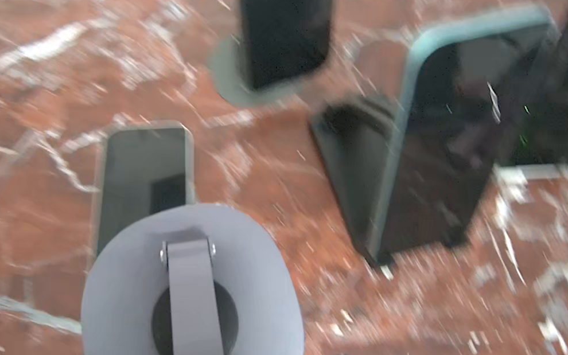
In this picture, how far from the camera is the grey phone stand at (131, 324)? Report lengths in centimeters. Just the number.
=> 14.0
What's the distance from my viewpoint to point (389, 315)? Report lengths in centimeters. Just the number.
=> 28.3
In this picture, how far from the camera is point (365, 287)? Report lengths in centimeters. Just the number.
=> 28.8
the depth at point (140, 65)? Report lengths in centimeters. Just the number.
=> 33.3
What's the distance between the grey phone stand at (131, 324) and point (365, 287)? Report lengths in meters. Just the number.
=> 0.187
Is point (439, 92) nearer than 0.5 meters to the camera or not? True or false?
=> True.
